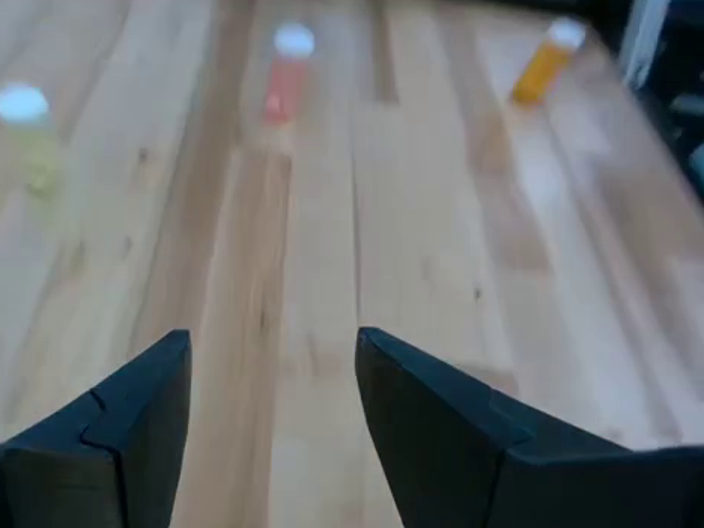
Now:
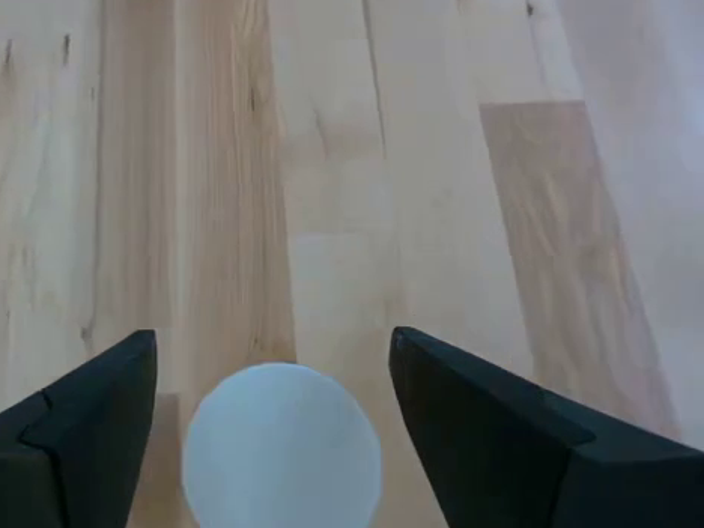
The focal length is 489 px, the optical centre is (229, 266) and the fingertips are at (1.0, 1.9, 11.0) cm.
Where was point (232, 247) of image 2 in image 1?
[227, 436]
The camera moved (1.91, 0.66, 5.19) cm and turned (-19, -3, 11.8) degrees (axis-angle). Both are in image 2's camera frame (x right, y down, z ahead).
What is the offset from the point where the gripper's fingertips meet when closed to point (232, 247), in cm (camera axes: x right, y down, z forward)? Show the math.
Match in image 1: (227, 436)
Lens distortion: small
With the camera's turn undone = (227, 436) rotated by (19, 3, -11.8) degrees = (269, 263)
Shift in x = 269 − 232 = 37 px
Pixels from centre = 269 − 229 = 40 px
Depth = (focal length × move right − pixels from centre × move ahead) / shift = (489 × 1.91 − 40 × 5.19) / 37 = (933.99 − 207.6) / 37 = 726.39 / 37 = 19.6 cm
Right of the camera = (x − centre x) × depth / focal length = (232 − 229) × 19.6 / 489 = 0.1 cm
Down from the camera = (y − centre y) × depth / focal length = (247 − 266) × 19.6 / 489 = -0.8 cm
From the fingertips = (right, down, depth) − fingertips = (0.1, -0.8, 19.6) − (1.0, 1.9, 11.0) = (-0.9, -2.7, 8.6) cm
Would closing now pinch that exact spot? no
